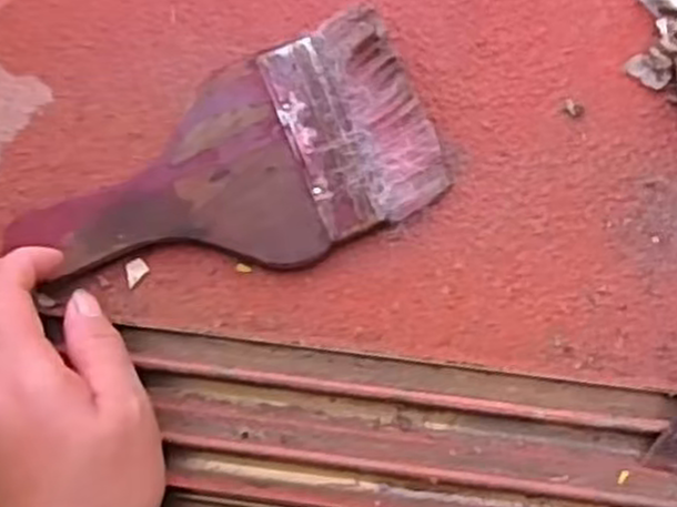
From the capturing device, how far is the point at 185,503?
36.5 centimetres

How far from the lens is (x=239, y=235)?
374mm

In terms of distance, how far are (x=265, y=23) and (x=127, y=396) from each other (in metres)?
0.178

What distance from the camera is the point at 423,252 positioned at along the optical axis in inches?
14.86

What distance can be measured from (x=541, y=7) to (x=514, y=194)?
8.4 cm

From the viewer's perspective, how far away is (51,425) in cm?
31.6

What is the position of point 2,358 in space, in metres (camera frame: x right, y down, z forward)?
(-0.124, 0.039, 0.317)

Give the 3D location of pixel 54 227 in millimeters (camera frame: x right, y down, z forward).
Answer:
(-126, -11, 384)

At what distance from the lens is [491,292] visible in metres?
0.374

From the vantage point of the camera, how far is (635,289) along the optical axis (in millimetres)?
367

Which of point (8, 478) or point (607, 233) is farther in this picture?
point (607, 233)

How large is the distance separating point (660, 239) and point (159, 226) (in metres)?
0.222

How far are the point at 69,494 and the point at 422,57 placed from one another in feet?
0.766

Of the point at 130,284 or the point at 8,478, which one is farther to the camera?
the point at 130,284

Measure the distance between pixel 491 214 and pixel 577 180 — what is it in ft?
0.135

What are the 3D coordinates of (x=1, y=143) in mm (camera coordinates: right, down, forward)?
(-156, -51, 400)

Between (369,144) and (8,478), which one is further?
(369,144)

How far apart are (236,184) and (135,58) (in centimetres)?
8.0

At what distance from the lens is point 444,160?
0.377 metres

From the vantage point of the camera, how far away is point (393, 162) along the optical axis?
366 mm

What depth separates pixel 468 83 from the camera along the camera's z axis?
37.8cm
